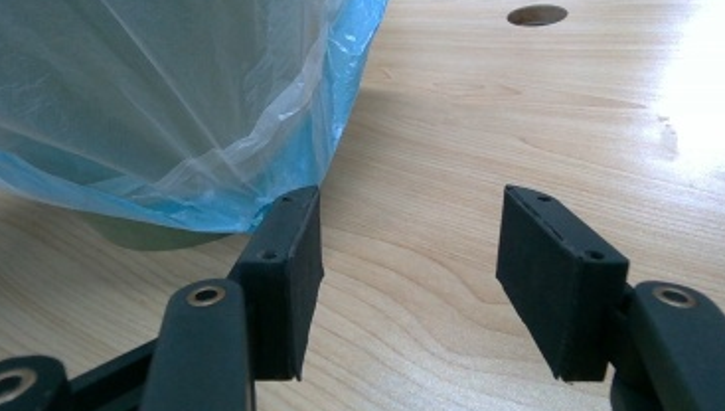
> Which has more distance from the camera: the spot at x=565, y=328 or the spot at x=599, y=72? Reply in plain English.
Farther: the spot at x=599, y=72
> Depth estimate for the spot at x=520, y=408, please. Reply in plain English.
I'd estimate 13.6cm.
> How far is the spot at x=263, y=328 from where the picture was taken? Reply in plain English.
That's 7.6cm.
> How far into the scene is the spot at x=208, y=297, counting from the camera? Reply in plain English.
7.0cm, roughly.
> Need depth of the spot at x=520, y=54 from the camera. Reply in plain English.
About 31.2cm.
